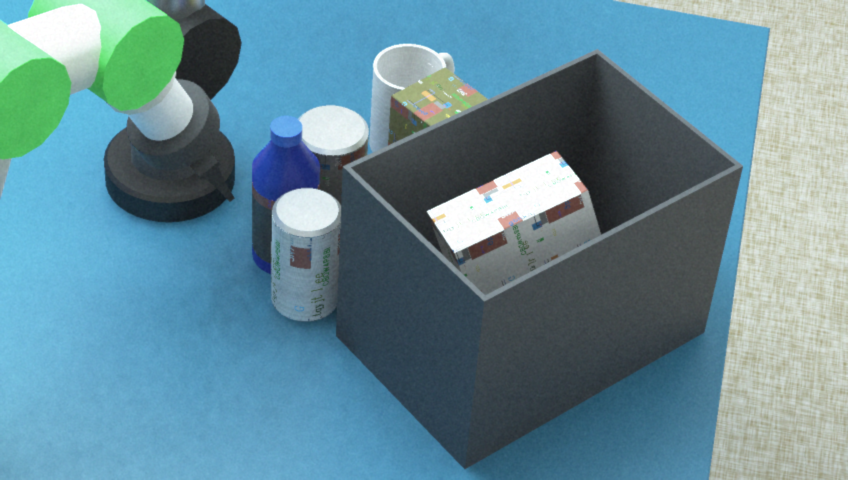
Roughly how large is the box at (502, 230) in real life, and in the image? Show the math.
True size ≈ 13.7 cm
Opposite edges: (446, 257), (587, 192)
Apparent size = √((587 - 446)² + (257 - 192)²) = 155 px
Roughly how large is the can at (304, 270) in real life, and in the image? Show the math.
True size ≈ 13.3 cm
Opposite edges: (304, 321), (306, 188)
Apparent size = √((306 - 304)² + (321 - 188)²) = 133 px
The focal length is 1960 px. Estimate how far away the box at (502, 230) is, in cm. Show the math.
Distance from the camera = focal length · true size / apparent size = 1960 · 13.7 / 155 = 173.2 cm
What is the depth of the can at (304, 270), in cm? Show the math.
Distance from the camera = focal length · true size / apparent size = 1960 · 13.3 / 133 = 196.0 cm
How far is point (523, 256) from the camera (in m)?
1.735
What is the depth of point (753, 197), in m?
3.168
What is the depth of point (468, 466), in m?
1.779
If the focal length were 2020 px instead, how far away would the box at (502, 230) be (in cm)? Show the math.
Distance from the camera = focal length · true size / apparent size = 2020 · 13.7 / 155 = 178.5 cm
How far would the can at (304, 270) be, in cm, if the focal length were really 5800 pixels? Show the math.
Distance from the camera = focal length · true size / apparent size = 5800 · 13.3 / 133 = 580.0 cm
